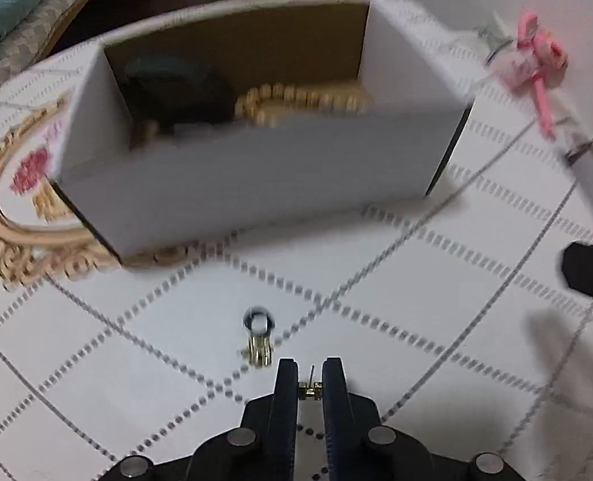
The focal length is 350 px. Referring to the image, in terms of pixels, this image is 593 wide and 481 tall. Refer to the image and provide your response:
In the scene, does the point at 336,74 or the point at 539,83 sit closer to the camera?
the point at 336,74

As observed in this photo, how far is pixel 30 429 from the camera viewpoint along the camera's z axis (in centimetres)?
12.4

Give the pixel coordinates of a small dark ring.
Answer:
(257, 318)

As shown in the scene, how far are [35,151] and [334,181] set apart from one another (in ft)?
0.807

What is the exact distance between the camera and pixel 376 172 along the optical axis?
0.162m

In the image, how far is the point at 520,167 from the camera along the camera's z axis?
0.208 metres

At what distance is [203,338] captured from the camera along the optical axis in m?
0.153

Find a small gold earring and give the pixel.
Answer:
(309, 389)

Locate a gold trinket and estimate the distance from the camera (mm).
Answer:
(260, 350), 150 mm

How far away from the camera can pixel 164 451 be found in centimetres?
12.6

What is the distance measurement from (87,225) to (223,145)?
0.249ft

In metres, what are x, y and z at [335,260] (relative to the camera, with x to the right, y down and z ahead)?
(0.019, 0.010, 0.172)

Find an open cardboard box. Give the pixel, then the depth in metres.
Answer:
[248, 187], 0.150 metres

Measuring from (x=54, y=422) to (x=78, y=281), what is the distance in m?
0.079

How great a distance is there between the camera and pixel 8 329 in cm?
15.1

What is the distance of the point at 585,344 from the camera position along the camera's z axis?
14.5 cm

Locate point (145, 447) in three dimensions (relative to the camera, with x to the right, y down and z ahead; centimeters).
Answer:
(-7.0, 9.1, 12.6)

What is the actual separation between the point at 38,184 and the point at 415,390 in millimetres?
277

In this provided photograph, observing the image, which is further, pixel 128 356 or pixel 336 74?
pixel 336 74

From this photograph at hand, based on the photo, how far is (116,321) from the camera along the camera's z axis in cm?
15.6

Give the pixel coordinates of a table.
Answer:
(475, 289)

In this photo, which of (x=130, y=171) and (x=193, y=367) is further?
(x=193, y=367)
